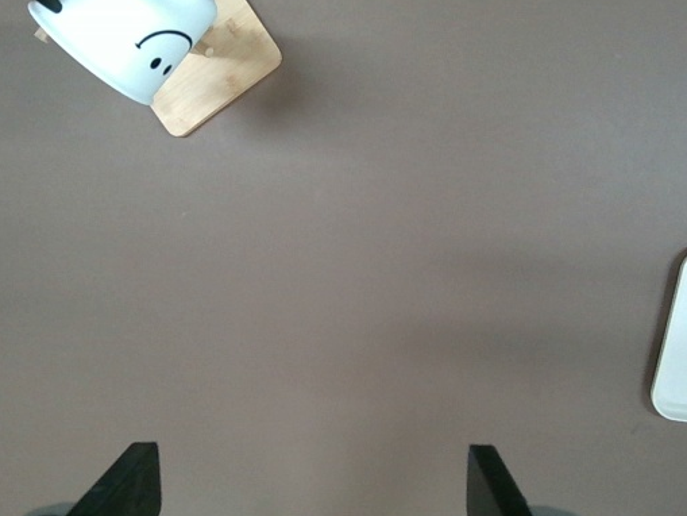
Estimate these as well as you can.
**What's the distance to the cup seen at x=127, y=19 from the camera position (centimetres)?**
About 32.6 centimetres.

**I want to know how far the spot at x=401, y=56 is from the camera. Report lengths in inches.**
Close to 23.8 inches.

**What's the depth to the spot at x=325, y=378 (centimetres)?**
66.3 centimetres or so.

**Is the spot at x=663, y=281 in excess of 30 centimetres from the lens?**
yes

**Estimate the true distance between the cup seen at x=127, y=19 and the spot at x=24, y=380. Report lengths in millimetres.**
555 millimetres or so.

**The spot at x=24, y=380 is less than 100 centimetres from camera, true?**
yes

